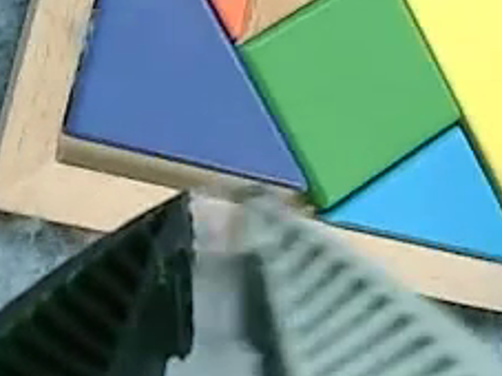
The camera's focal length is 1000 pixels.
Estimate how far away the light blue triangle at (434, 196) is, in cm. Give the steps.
True span: about 2.4 cm
Edges: (423, 244), (450, 128)
Span in pixels = sqrt((450 - 423)^2 + (244 - 128)^2) = 119 px
Distance from the camera = focal length * true span / span in pixels = 1000 * 2.4 / 119 = 20.2 cm
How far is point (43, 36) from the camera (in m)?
0.171
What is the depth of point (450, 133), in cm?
19.8
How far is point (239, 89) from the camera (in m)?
0.183
